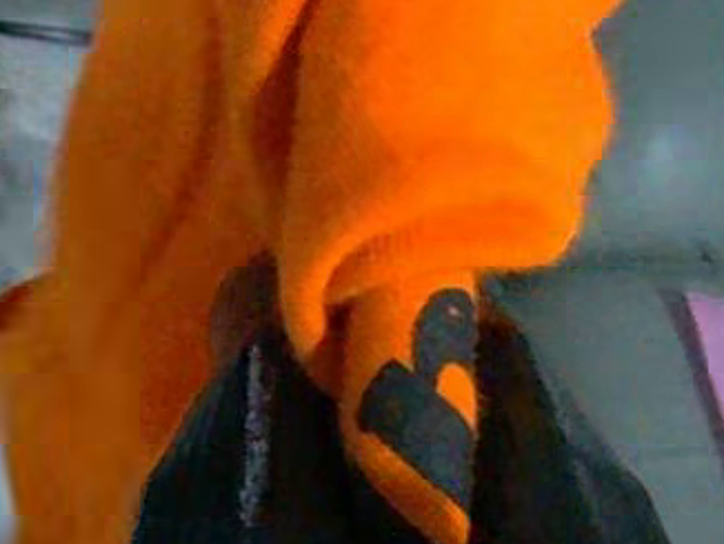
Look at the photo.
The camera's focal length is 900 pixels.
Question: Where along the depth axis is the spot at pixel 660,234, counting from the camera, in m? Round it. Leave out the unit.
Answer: 0.59

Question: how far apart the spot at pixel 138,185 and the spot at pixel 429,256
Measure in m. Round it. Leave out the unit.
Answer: 0.07

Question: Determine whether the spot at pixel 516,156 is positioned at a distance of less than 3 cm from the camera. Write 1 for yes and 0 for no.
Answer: 0

